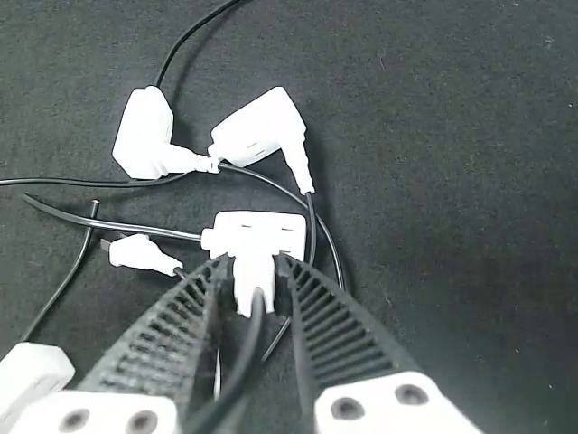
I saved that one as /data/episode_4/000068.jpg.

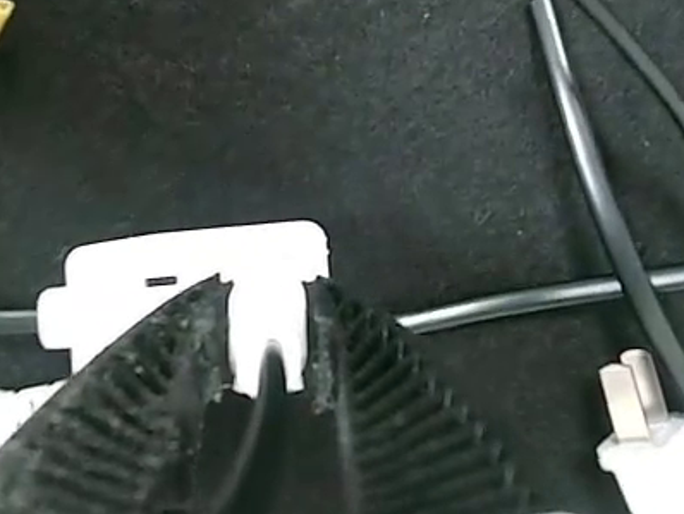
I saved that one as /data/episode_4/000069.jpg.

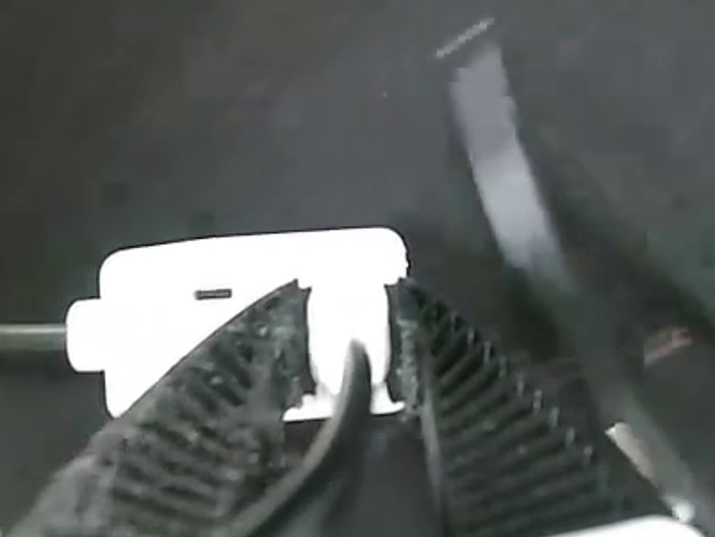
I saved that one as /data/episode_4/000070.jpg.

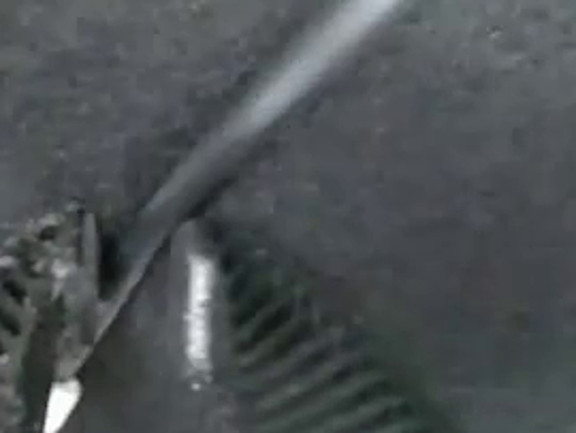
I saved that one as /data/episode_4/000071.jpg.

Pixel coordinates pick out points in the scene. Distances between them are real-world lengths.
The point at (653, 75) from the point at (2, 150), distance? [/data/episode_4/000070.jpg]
Around 11.7 centimeters.
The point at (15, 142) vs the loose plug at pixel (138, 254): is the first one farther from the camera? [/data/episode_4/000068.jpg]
Yes.
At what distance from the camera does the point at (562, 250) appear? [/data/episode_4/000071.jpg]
Around 11.4 centimeters.
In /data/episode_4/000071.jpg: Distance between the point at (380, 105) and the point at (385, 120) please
Around 0.2 centimeters.
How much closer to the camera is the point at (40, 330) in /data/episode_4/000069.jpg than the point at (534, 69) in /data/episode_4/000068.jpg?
9.1 centimeters.
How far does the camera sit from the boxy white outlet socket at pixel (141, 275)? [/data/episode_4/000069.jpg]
Around 14.6 centimeters.
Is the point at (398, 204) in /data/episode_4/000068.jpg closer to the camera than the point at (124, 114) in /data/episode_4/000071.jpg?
No.
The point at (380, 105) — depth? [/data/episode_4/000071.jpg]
Around 10.4 centimeters.
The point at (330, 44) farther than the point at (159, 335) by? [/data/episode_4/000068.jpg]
Around 17.4 centimeters.
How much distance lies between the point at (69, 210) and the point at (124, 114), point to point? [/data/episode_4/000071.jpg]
Around 1.5 centimeters.
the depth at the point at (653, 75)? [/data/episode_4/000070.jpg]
Around 14.1 centimeters.
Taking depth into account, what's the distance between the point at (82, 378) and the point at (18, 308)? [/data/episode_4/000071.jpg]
Around 2.2 centimeters.
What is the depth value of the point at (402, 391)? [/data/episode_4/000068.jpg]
Around 7.8 centimeters.
